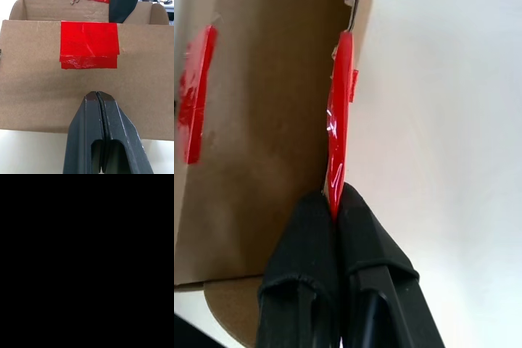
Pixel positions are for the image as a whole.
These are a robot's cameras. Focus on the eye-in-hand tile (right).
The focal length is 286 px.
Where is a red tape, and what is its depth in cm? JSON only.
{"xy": [336, 131], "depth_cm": 7.7}
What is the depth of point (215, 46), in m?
0.095
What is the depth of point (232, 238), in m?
0.104
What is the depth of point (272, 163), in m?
0.105
